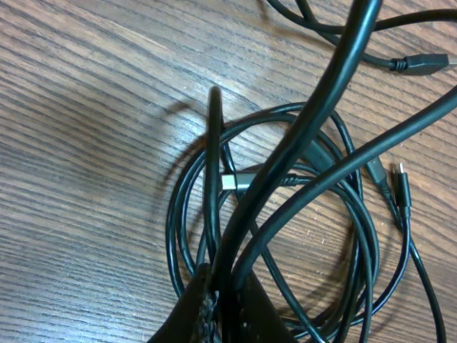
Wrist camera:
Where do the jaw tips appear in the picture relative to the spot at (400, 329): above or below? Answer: Above
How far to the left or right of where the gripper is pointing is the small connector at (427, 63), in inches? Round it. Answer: Right by 5in
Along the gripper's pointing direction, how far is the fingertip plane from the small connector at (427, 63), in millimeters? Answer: About 149mm
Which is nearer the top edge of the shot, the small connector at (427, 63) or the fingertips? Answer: The small connector at (427, 63)
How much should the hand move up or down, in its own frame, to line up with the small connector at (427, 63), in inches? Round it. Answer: Up by 2in
